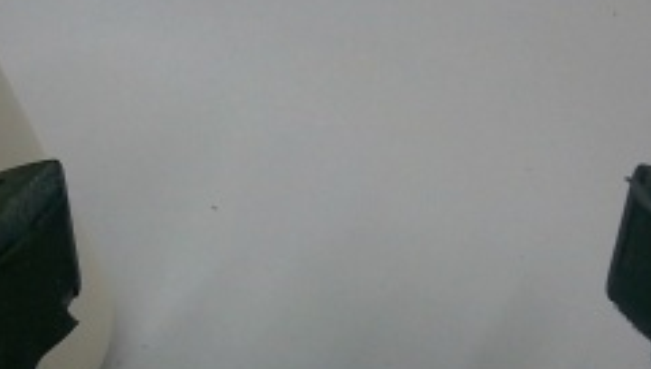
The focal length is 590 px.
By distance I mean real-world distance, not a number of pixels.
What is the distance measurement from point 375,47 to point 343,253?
120mm

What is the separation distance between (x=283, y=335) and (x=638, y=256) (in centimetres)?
9.1

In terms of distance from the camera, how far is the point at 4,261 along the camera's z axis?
2.82 inches

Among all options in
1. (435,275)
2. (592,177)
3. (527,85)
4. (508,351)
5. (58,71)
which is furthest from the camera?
(58,71)

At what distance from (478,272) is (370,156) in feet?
0.20

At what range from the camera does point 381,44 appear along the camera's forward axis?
260 millimetres

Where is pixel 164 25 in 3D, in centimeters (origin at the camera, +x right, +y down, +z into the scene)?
(-8.3, -8.2, 30.3)

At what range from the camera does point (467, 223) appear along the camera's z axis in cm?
17.5

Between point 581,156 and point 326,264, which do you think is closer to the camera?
point 326,264

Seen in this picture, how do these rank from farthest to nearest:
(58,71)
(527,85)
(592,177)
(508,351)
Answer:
(58,71) → (527,85) → (592,177) → (508,351)

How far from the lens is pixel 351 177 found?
196mm

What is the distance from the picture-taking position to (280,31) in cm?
28.1

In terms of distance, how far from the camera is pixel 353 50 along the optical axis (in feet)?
0.85

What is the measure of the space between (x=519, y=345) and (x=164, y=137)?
15.0cm

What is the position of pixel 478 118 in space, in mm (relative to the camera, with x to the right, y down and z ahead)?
(54, -23, 213)

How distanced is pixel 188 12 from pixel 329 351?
0.22 metres

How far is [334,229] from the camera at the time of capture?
179 mm

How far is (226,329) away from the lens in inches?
6.08

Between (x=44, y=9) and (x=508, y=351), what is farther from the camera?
(x=44, y=9)

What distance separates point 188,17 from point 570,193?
0.21m

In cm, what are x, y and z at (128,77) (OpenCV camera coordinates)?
(-9.0, -4.9, 26.7)

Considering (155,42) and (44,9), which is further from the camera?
(44,9)

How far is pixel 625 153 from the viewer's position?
7.49 inches
